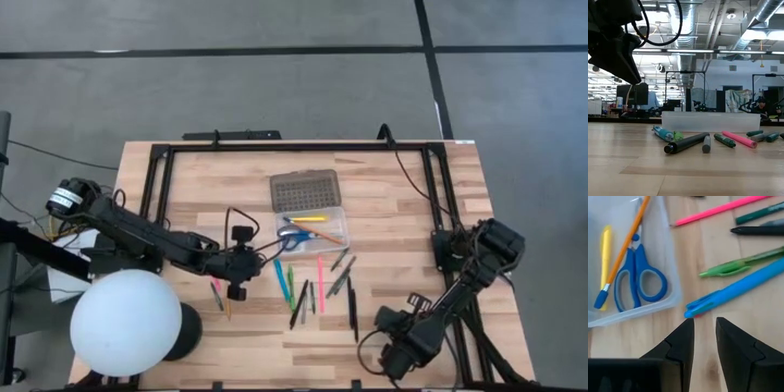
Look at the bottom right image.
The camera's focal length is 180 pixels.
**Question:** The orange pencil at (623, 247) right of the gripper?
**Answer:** No.

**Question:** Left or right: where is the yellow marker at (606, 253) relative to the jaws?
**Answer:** Left.

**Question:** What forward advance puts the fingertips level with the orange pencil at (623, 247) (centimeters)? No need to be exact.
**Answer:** 16 cm.

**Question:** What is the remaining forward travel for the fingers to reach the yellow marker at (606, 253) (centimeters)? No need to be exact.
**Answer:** 17 cm.

